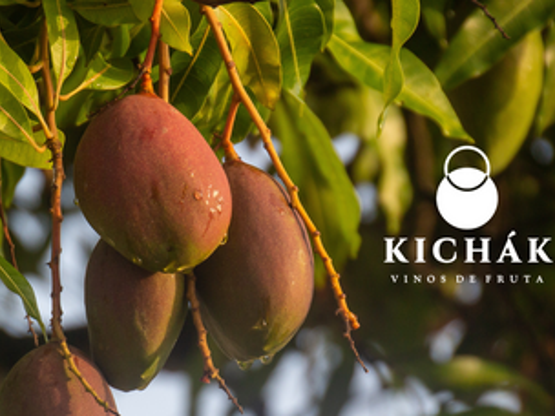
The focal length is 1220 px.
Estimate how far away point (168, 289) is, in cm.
76.9
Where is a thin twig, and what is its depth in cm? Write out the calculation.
Position in the image: (280, 170)
Edge pixels: (203, 6), (364, 367)
Size in the image = sqrt((364 - 203)^2 + (367 - 6)^2) = 395 px
Physical size: about 25.2 cm
Depth = focal length * physical size / size in the image = 1220 * 25.2 / 395 = 77.8 cm
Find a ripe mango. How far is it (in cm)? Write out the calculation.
Position in the image: (256, 270)
Edge pixels: (251, 360), (263, 172)
Size in the image = sqrt((263 - 251)^2 + (360 - 172)^2) = 188 px
Physical size: about 11.8 cm
Depth = focal length * physical size / size in the image = 1220 * 11.8 / 188 = 76.6 cm
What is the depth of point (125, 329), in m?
0.774
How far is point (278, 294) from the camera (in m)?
0.757
